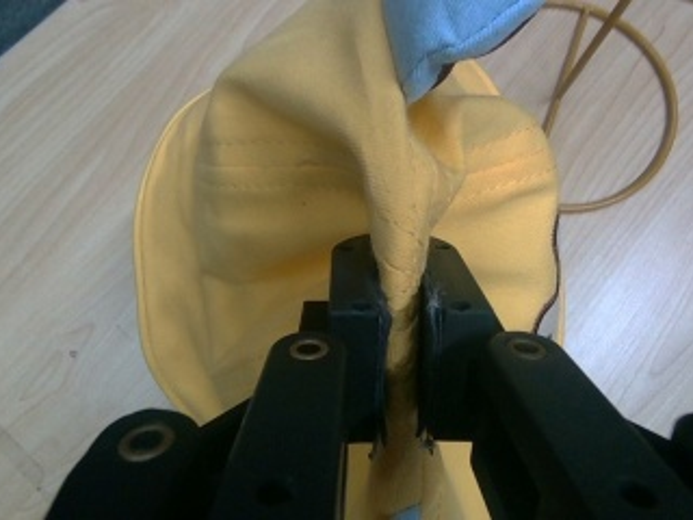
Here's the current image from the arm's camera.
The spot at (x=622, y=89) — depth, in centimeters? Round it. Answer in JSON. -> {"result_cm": 32}
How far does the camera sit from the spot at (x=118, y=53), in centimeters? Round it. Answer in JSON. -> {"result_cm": 34}
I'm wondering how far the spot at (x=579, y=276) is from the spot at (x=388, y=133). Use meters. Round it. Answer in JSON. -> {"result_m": 0.25}
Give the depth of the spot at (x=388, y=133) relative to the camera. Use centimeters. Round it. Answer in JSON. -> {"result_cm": 9}
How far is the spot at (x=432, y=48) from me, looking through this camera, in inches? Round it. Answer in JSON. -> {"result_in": 3}
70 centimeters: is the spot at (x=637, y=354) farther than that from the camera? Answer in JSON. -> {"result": false}
